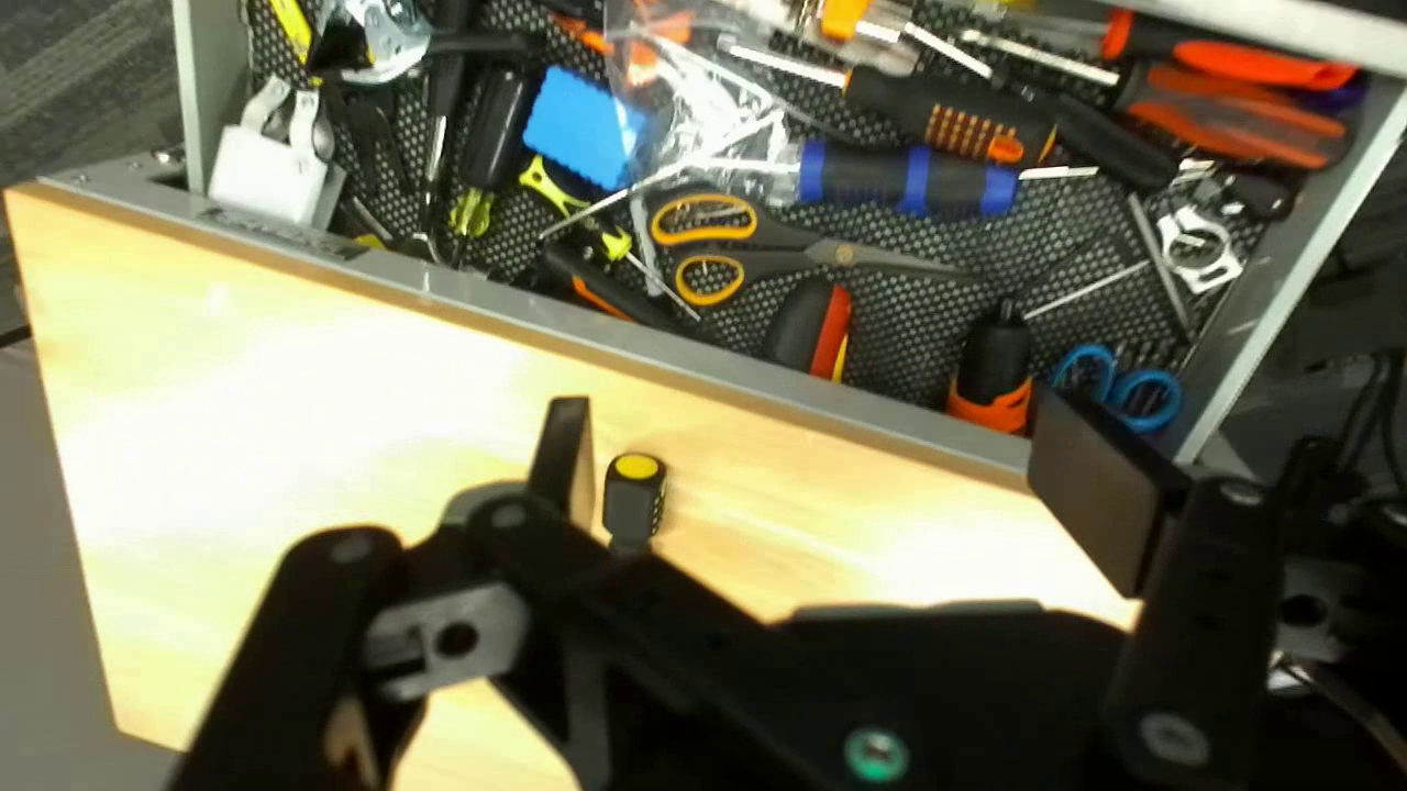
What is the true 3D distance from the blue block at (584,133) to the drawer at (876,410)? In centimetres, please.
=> 22.1 cm
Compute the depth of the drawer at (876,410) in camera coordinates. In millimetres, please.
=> 436 mm
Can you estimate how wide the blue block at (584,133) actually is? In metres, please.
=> 0.063 m
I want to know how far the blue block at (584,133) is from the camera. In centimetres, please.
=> 44.2 cm
